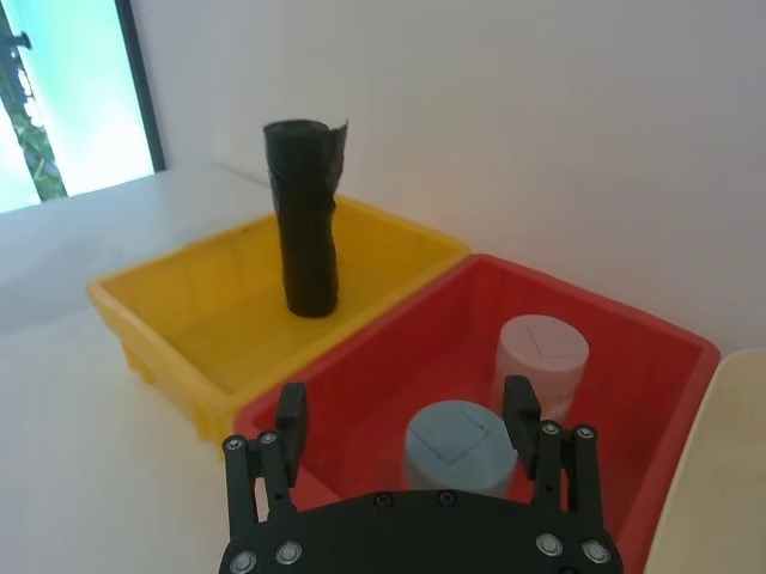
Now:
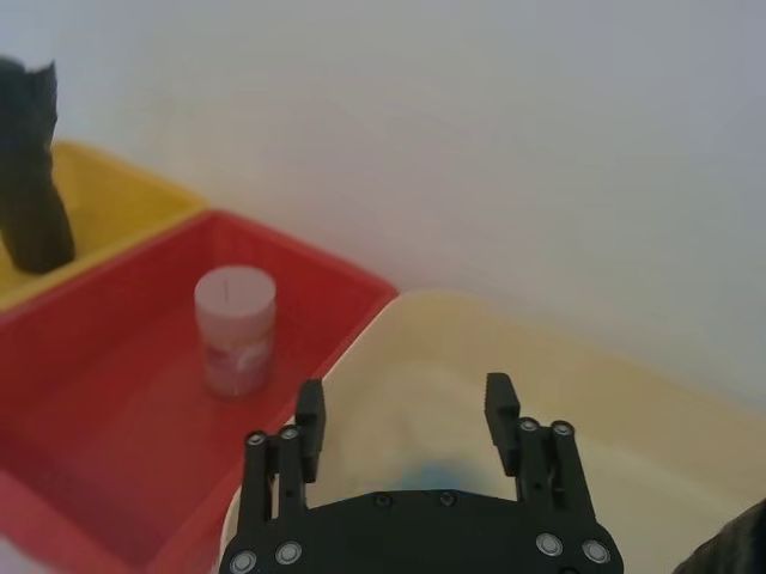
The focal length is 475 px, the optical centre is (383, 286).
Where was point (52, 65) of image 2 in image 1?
[346, 122]
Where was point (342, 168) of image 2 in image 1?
[619, 205]
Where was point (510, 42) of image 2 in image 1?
out of view
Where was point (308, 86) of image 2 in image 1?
[585, 121]
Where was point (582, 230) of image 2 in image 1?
out of view
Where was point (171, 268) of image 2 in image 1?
[442, 313]
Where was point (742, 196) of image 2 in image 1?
out of view
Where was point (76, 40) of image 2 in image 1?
[334, 102]
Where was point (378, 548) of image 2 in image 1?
on the gripper
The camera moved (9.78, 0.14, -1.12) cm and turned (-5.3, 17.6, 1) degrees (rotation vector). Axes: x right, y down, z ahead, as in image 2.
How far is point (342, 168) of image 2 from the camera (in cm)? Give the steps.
Match in image 1: (619, 205)
Lens distortion: small
Without the rotation = (619, 205) rotated by (5.3, -17.6, -1) degrees = (458, 166)
Shift in x = 458 − 342 = 116 px
Pixels from centre = 458 − 383 = 75 px
Depth = (focal length × move right − pixels from centre × move ahead) ÷ shift = (475 × 9.78 − 75 × (-1.12)) ÷ 116 = (4645.5 − (-84)) ÷ 116 = 4729.5 ÷ 116 = 40.8 cm
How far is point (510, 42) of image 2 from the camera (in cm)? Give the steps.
Match in image 1: out of view, so can't triangulate
Depth ≈ 30.3 cm
